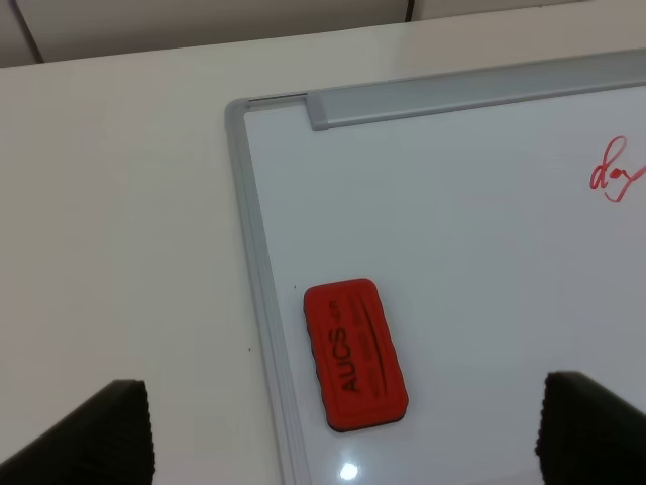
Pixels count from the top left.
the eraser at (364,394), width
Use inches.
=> 2.2
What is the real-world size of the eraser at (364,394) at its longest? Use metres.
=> 0.107
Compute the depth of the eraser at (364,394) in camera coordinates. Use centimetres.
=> 42.0
